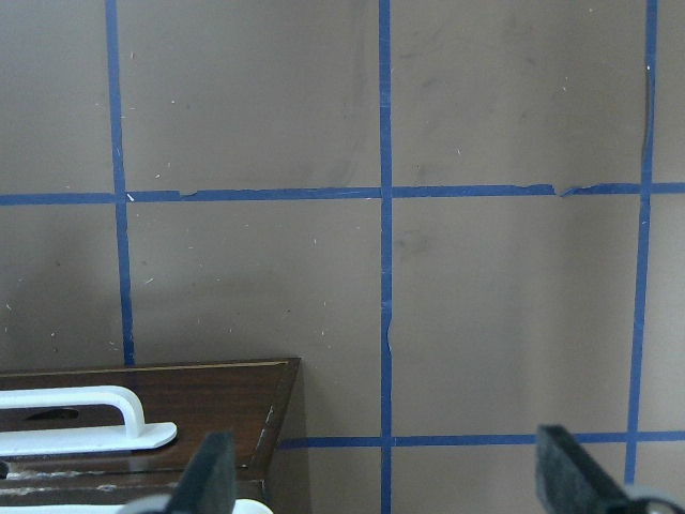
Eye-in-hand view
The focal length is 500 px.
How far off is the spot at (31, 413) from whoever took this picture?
363 millimetres
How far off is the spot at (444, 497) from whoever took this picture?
486 millimetres
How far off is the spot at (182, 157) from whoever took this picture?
452 millimetres
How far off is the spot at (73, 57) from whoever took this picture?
442 millimetres
